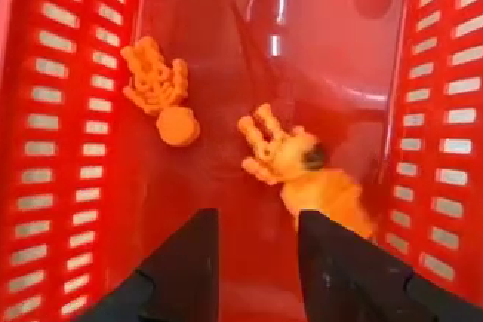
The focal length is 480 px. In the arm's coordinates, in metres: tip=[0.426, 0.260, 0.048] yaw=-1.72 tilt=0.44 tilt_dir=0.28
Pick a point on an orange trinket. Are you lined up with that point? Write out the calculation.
Orange trinket: pixel (308, 177)
Where the gripper would land: (275, 214)
Gap right in the picture ≈ 0.011 m
Gap up in the picture ≈ 0.012 m
Picture right, in the arm's axes = (cos(yaw), sin(yaw)) = (cos(-1.72), sin(-1.72)) = (-0.149, -0.989)
Picture up, in the arm's axes = (-sin(yaw), cos(yaw)) = (0.989, -0.149)
Move = gap right × picture right + gap up × picture up = 0.011 × (-0.149, -0.989) + 0.012 × (0.989, -0.149) = (0.010, -0.013) m
New position = tip + move = (0.426, 0.260) + (0.010, -0.013) = (0.436, 0.247) m
Length of the move = √(0.010² + (-0.013)²) = 0.016 m
Lined up (within 0.02 m)? 0.016 < 0.02, so yes
